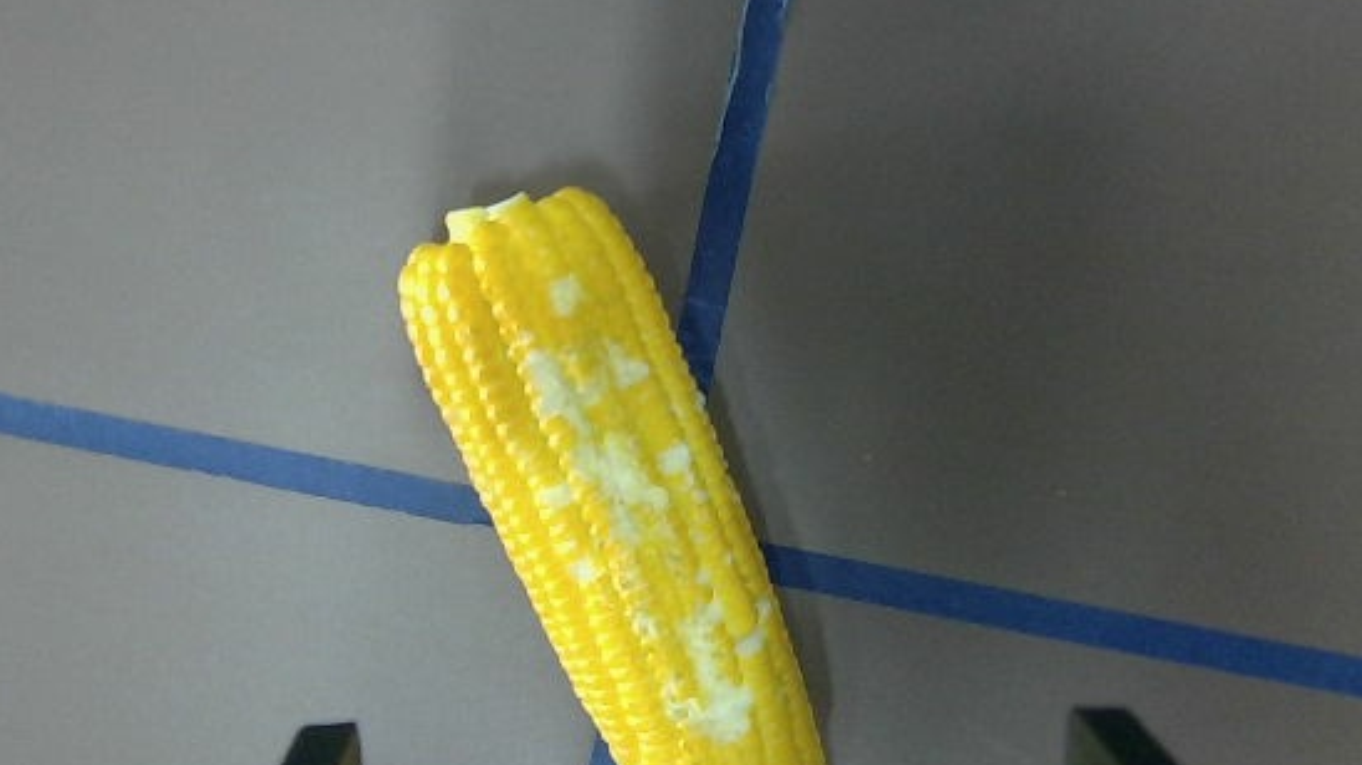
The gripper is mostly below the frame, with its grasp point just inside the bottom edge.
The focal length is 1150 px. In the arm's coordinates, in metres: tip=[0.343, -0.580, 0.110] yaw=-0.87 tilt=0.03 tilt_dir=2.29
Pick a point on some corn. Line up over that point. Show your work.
Corn: at (610, 574)
Spot straight below the gripper: (690, 579)
Gap right in the image ≈ -0.016 m
Gap up in the image ≈ 0.002 m
Image right, in the arm's axes = (cos(yaw), sin(yaw)) = (cos(-0.87), sin(-0.87)) = (0.645, -0.764)
Image up, in the arm's axes = (-sin(yaw), cos(yaw)) = (0.764, 0.645)
Move = gap right × image right + gap up × image up = -0.016 × (0.645, -0.764) + 0.002 × (0.764, 0.645) = (-0.009, 0.014) m
Target = tip + move = (0.343, -0.580) + (-0.009, 0.014) = (0.334, -0.566) m
Distance to move = √((-0.009)² + 0.014²) = 0.017 m
Lined up already (within 0.02 m)? 0.017 < 0.02, so yes
